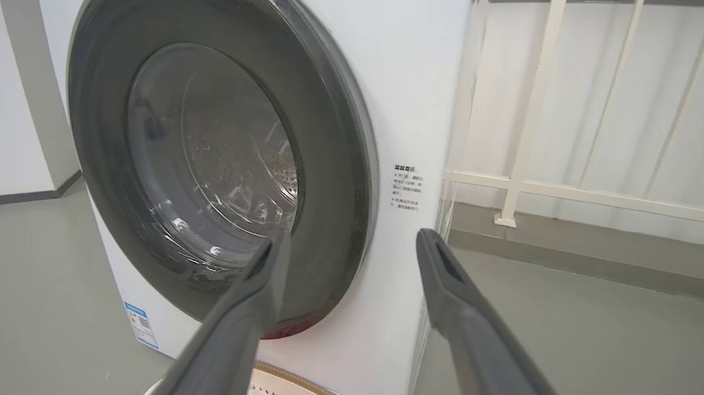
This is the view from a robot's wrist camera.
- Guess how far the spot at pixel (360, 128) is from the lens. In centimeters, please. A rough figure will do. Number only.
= 30
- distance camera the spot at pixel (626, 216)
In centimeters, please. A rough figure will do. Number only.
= 120
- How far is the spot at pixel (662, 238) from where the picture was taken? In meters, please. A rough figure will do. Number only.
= 1.17
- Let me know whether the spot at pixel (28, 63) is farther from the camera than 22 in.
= Yes
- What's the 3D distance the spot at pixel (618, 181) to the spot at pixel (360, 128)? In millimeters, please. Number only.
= 1281
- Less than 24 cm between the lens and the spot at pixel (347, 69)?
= No
